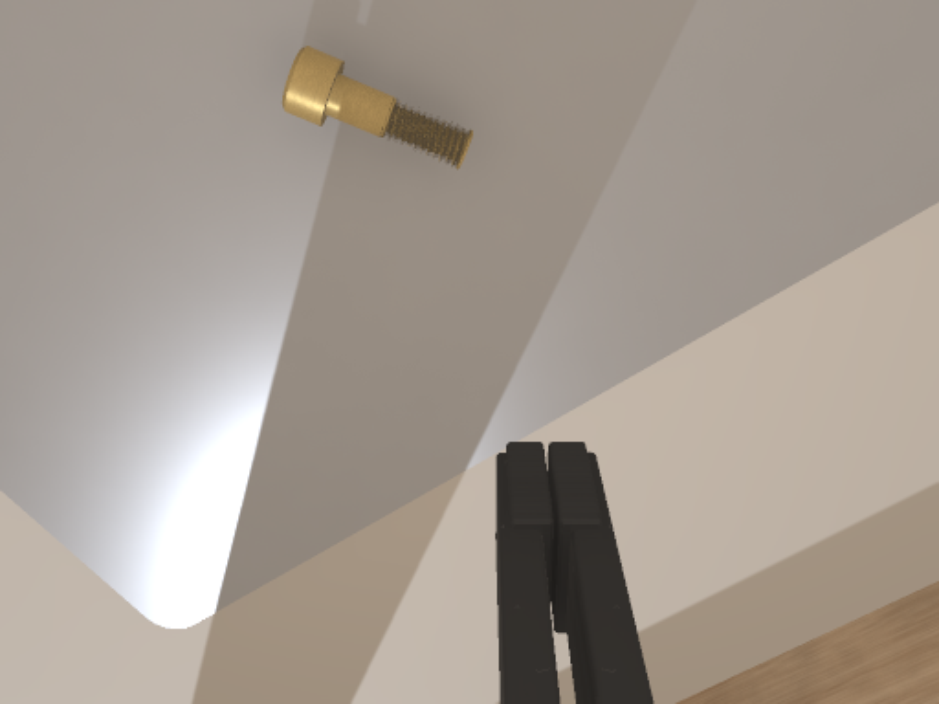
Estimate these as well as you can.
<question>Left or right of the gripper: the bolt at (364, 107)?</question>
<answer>left</answer>
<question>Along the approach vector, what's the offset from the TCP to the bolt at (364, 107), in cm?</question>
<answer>19.0cm</answer>
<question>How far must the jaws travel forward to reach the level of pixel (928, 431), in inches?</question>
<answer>8.3in</answer>
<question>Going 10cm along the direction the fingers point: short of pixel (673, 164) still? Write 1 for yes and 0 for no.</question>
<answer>1</answer>
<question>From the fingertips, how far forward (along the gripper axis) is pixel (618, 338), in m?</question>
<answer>0.210m</answer>
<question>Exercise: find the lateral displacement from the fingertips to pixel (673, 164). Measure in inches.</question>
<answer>right: 2.6in</answer>
